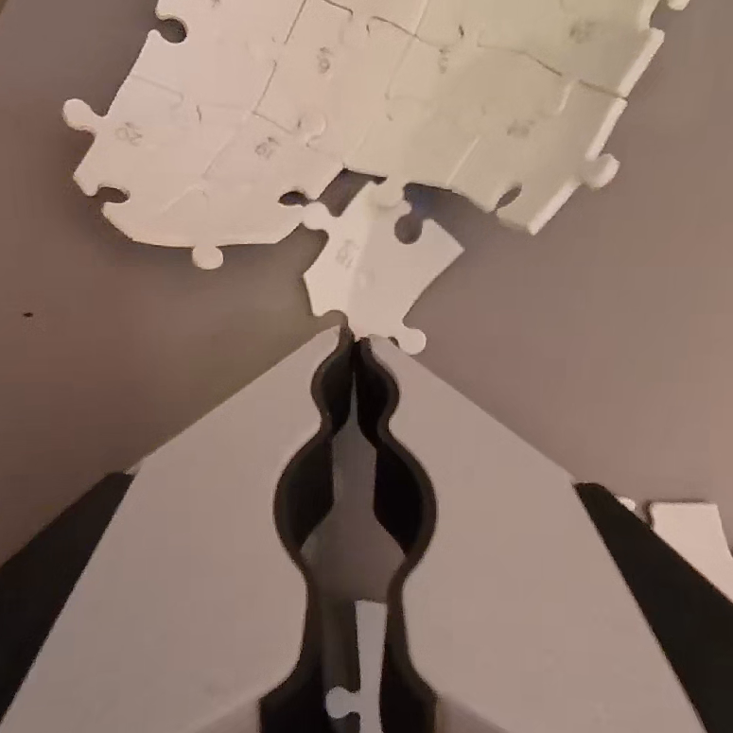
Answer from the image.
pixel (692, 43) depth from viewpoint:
0.161 m.
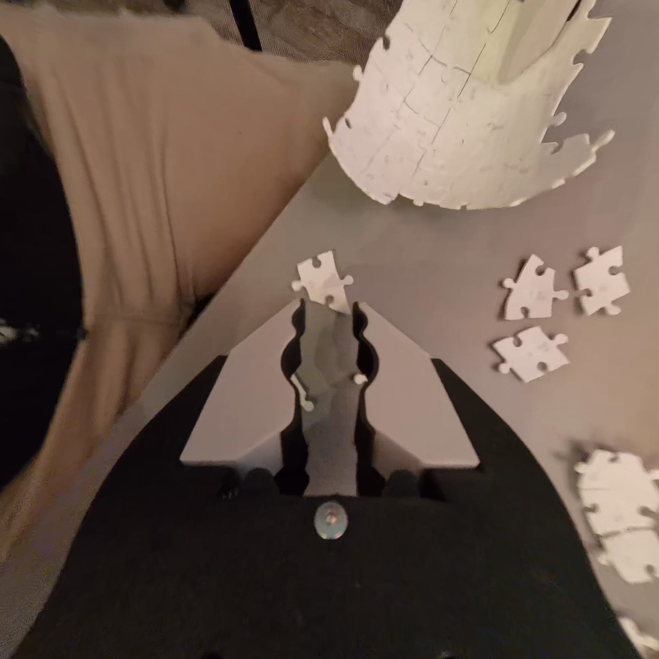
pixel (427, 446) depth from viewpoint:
0.066 m.
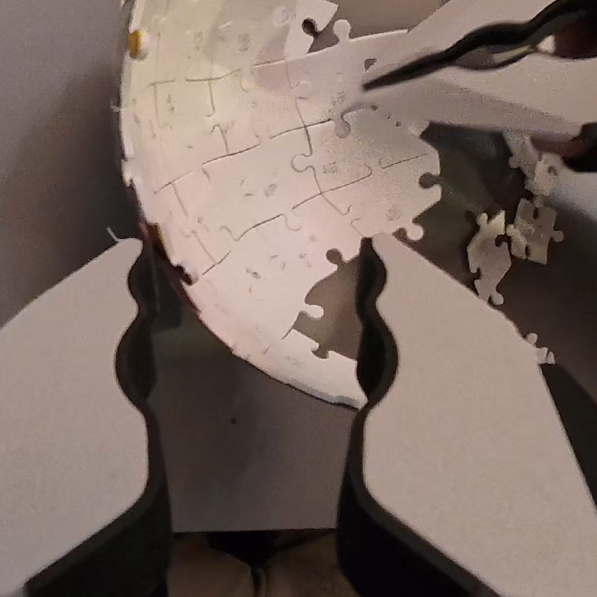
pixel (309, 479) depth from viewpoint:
0.232 m.
